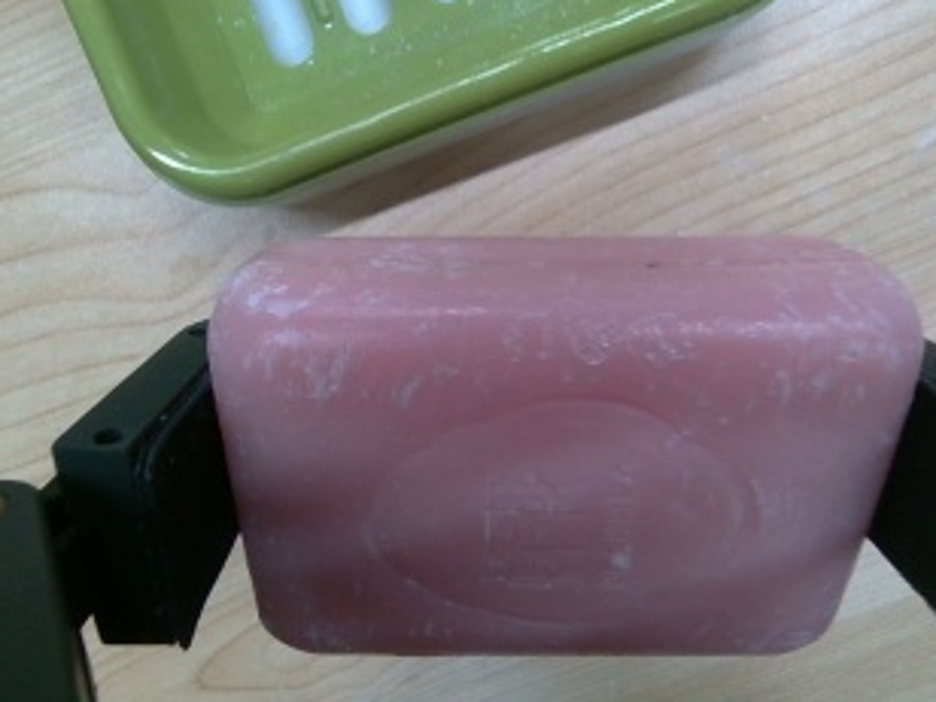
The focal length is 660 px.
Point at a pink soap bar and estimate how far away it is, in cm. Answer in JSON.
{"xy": [563, 430], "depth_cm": 7.1}
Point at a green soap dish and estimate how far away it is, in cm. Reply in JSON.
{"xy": [284, 77], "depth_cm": 13.6}
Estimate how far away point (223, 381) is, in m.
0.071
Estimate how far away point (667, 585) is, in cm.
7.9
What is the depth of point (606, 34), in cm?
11.0
